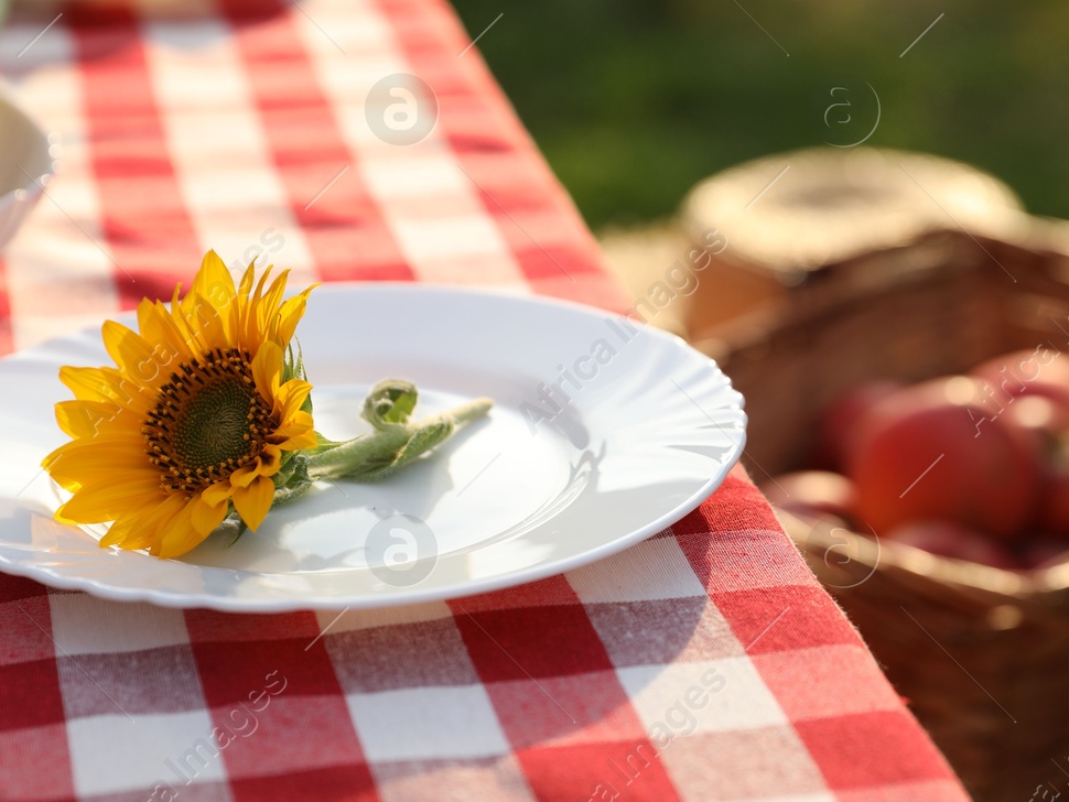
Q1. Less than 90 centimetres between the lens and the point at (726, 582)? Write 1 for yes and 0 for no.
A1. 1

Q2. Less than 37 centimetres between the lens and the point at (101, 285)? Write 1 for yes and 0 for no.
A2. 0

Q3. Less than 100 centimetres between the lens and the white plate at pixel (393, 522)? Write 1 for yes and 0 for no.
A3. 1

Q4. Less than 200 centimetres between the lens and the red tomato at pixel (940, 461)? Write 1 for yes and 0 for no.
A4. 1

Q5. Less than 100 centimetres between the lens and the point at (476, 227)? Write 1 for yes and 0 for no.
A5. 1

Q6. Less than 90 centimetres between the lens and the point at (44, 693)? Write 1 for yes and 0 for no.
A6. 1

